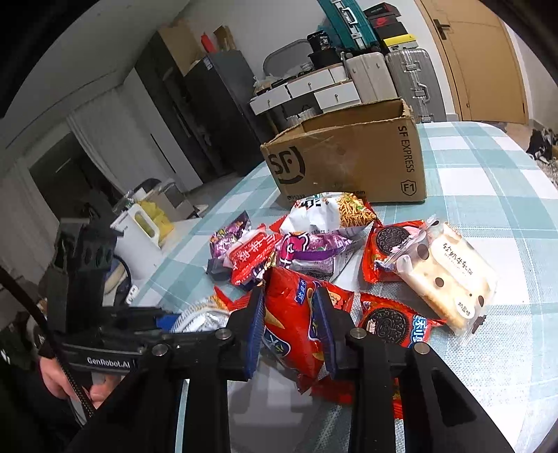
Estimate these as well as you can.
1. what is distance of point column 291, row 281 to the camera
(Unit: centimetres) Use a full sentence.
The distance from the camera to point column 291, row 281 is 12.1 cm.
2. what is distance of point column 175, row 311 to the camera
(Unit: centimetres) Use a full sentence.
The distance from the camera to point column 175, row 311 is 24.1 cm.
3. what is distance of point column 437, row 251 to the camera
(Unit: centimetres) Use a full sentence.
The distance from the camera to point column 437, row 251 is 12.4 cm.
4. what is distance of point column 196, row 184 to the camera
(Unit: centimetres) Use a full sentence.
The distance from the camera to point column 196, row 184 is 294.8 cm.
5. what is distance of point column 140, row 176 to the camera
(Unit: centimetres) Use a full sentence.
The distance from the camera to point column 140, row 176 is 268.6 cm.
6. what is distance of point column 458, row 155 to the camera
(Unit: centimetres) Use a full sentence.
The distance from the camera to point column 458, row 155 is 22.7 cm.
